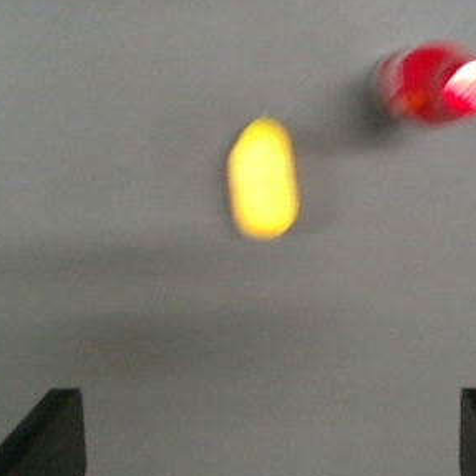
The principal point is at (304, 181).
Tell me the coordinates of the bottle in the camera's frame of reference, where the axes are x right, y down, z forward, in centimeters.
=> 7.2, -5.2, 33.7
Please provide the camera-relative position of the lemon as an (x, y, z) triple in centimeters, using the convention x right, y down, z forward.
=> -2.8, -0.4, 45.0
